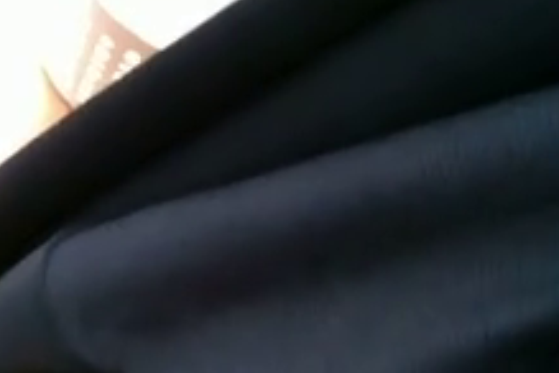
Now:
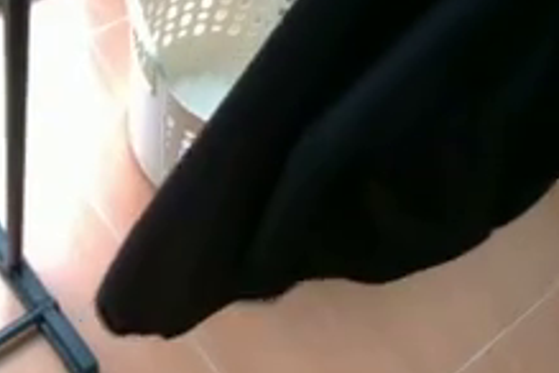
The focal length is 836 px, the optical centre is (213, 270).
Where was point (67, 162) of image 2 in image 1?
out of view
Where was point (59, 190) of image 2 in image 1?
out of view
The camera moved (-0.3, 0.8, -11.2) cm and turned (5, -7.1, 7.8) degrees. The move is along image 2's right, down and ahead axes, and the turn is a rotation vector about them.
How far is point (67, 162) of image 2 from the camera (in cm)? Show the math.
In image 1: out of view, so can't triangulate
Depth by eye ≈ 139.0 cm
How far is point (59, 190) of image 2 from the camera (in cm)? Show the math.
In image 1: out of view, so can't triangulate
Depth by eye ≈ 136.7 cm
